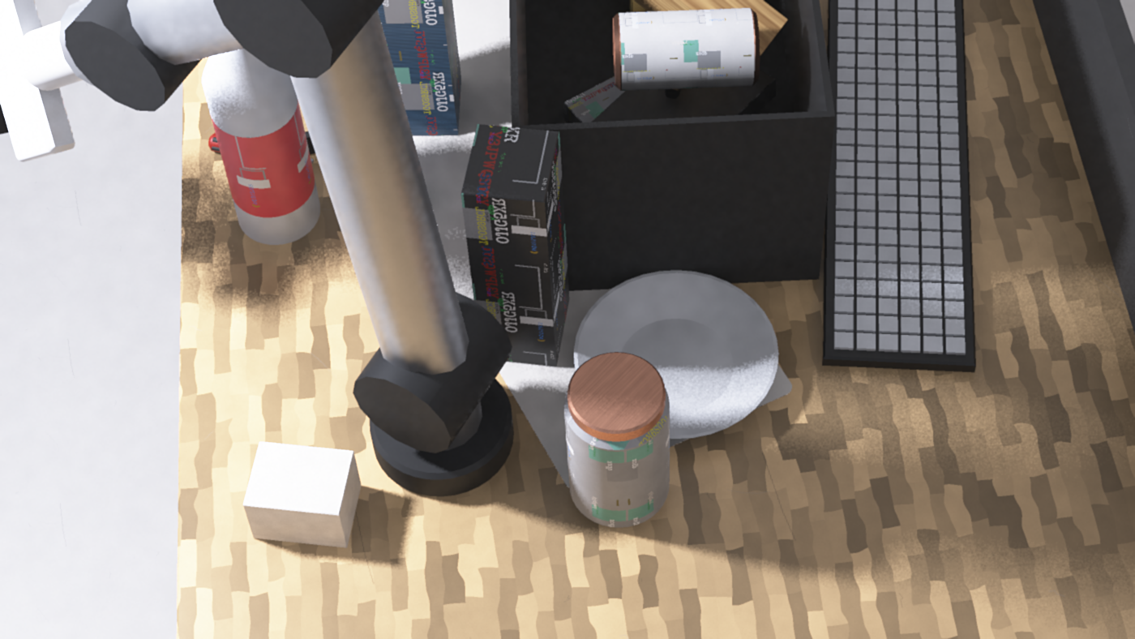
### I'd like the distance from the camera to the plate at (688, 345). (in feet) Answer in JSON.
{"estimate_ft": 6.1}

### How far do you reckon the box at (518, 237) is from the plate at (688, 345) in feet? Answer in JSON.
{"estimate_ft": 0.7}

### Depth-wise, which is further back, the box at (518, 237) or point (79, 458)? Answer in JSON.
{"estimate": "point (79, 458)"}

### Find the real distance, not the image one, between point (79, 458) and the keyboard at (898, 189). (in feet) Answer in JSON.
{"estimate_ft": 4.1}

